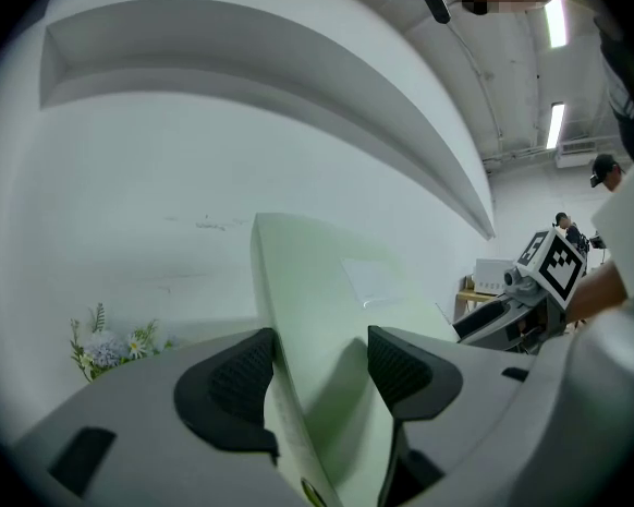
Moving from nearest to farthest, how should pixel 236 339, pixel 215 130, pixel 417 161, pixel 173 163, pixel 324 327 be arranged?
pixel 236 339 → pixel 324 327 → pixel 173 163 → pixel 215 130 → pixel 417 161

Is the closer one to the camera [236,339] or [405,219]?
[236,339]

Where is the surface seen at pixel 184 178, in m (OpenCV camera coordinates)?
(-0.240, -0.134, 0.234)

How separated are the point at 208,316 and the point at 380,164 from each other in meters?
0.65

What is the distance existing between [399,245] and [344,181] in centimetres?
30.2

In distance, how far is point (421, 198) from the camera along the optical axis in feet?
2.15

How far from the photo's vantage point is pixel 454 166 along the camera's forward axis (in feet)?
2.17

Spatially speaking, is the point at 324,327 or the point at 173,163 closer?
the point at 324,327

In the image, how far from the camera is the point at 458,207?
1035mm

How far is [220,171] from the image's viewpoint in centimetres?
26.7

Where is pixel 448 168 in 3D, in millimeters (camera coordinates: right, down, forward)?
(725, -464, 696)

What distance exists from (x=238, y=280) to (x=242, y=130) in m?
0.31

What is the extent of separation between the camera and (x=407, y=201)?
1.936 feet

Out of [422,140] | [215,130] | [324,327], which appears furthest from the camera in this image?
[422,140]

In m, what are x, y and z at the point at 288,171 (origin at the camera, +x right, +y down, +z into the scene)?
(-0.064, -0.181, 0.337)

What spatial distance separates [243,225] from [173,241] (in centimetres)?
12.8

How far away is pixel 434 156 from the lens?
623 millimetres

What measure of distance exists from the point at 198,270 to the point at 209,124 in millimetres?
292

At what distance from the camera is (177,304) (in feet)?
0.75

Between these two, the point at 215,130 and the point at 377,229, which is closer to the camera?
the point at 215,130

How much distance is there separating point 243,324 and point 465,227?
1732 millimetres

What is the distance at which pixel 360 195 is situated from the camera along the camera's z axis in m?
0.45

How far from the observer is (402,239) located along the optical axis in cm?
55.8
